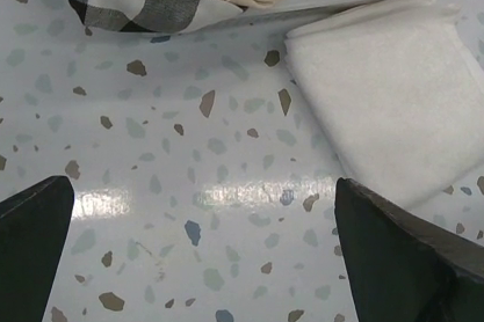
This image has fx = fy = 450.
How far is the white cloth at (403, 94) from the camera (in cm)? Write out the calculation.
Physical size ≈ 18.2 cm
Edges: (351, 11), (456, 180)
Size in pixels = sqrt((456 - 351)^2 + (180 - 11)^2) = 199 px
Distance = focal length * physical size / size in pixels = 450 * 18.2 / 199 = 41.2 cm
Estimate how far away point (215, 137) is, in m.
0.415
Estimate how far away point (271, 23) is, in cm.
45.5
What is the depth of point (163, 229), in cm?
38.5
